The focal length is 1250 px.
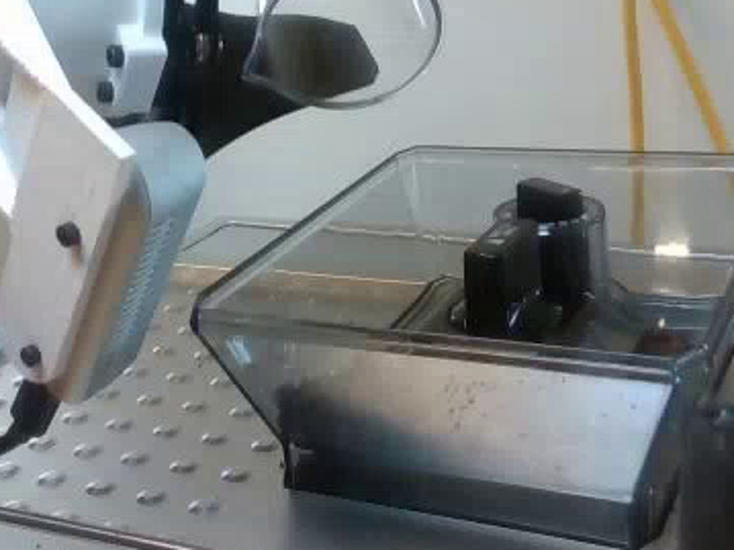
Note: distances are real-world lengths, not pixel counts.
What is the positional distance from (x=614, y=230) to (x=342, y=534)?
0.175 metres

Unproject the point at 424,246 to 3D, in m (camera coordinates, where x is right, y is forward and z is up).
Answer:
(0.020, 0.449, 0.010)

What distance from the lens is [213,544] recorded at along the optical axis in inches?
13.08

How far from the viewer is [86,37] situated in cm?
30.4

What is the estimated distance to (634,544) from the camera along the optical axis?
0.318 metres

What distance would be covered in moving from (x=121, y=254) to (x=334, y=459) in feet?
0.335

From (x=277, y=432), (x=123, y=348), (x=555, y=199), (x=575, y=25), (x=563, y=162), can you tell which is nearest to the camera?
(x=123, y=348)

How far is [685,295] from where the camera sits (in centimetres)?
42.3

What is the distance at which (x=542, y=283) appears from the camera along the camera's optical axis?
38.6 cm

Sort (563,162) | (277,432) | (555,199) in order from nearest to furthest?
(277,432), (555,199), (563,162)

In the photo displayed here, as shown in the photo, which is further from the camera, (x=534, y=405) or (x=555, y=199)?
(x=555, y=199)

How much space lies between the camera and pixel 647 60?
1.102 metres

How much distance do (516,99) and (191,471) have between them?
845mm

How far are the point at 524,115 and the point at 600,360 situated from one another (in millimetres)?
892

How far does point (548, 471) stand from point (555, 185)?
12.4 centimetres

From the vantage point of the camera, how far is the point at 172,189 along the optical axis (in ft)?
0.887

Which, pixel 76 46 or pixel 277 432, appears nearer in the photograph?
pixel 76 46

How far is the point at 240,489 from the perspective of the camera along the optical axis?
0.362 meters

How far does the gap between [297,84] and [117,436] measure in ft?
0.419

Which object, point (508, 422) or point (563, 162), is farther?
point (563, 162)

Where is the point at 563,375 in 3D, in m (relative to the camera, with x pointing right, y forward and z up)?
(0.047, 0.303, -0.024)

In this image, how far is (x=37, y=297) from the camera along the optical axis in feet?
0.960

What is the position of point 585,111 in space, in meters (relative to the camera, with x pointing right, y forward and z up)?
(0.197, 1.141, 0.148)
